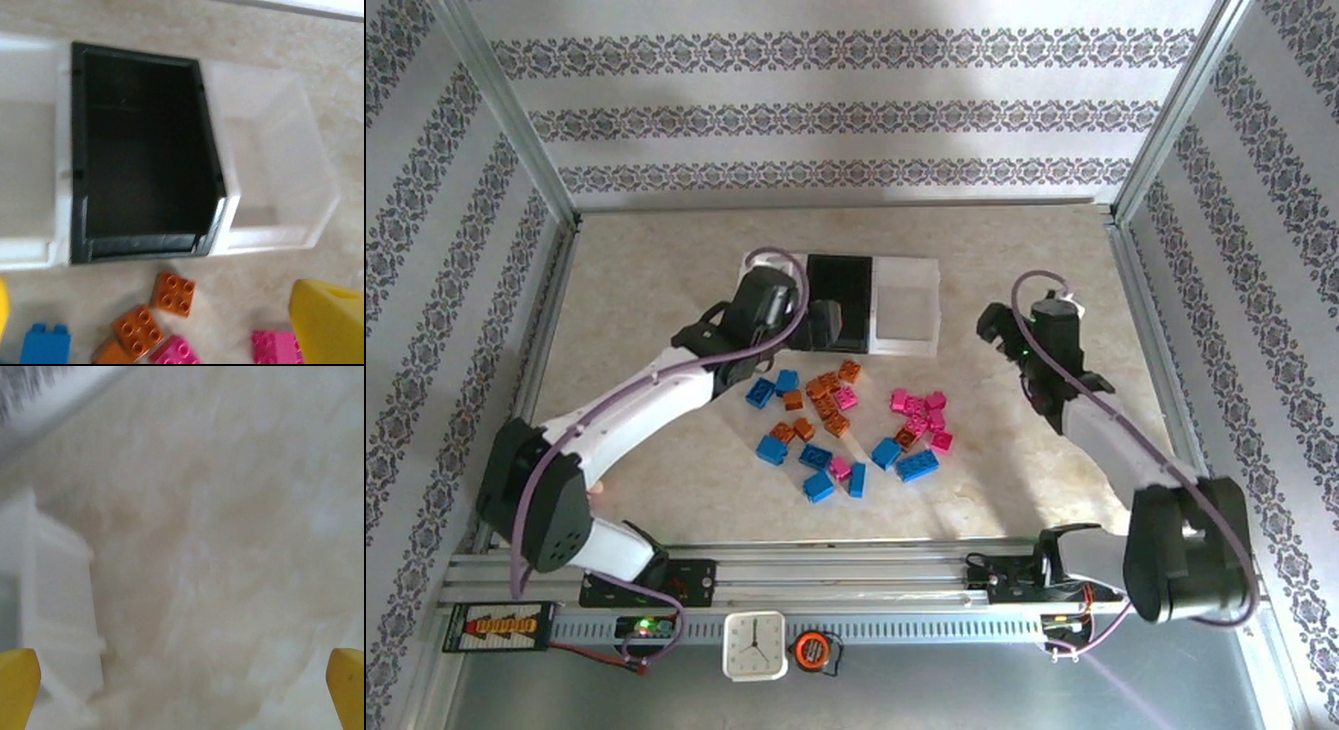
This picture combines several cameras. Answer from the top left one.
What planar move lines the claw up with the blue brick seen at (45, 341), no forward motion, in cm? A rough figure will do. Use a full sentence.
Pointing the fingers straight at the blue brick seen at (45, 341) calls for a shift of 7 cm left and 12 cm down.
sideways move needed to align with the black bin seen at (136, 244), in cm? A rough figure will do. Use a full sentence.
The TCP must translate sideways to align with the black bin seen at (136, 244), by 1 cm left.
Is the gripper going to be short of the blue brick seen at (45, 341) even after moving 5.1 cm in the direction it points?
yes
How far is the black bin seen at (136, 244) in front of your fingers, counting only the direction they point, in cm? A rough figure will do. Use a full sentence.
The black bin seen at (136, 244) lies ahead of the gripper tips, along the gripper axis, by 13 cm.
